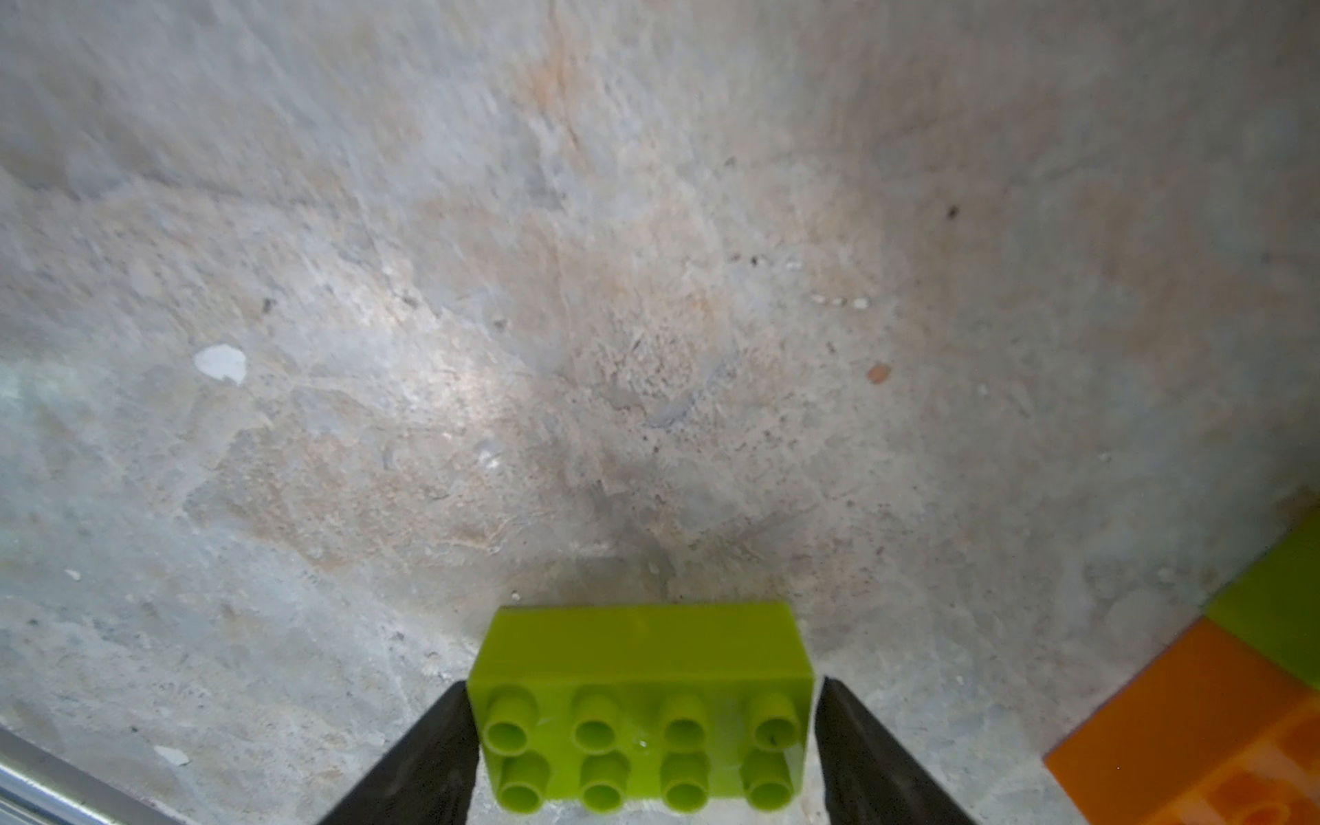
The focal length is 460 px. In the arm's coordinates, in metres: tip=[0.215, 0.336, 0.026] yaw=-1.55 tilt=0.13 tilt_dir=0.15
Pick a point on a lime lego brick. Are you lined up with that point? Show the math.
Lime lego brick: at (644, 685)
Going straight down, the gripper lands at: (645, 698)
Gap right in the image ≈ 0.000 m
Gap up in the image ≈ 0.012 m
Image right, in the arm's axes = (cos(yaw), sin(yaw)) = (cos(-1.55), sin(-1.55)) = (0.021, -1.000)
Image up, in the arm's axes = (-sin(yaw), cos(yaw)) = (1.000, 0.021)
Move = gap right · image right + gap up · image up = 0.000 · (0.021, -1.000) + 0.012 · (1.000, 0.021) = (0.012, 0.000) m
Target = tip + move = (0.215, 0.336) + (0.012, 0.000) = (0.227, 0.336) m
Distance to move = √(0.012² + 0.000²) = 0.012 m
Lined up (within 0.02 m)? 0.012 < 0.02, so yes
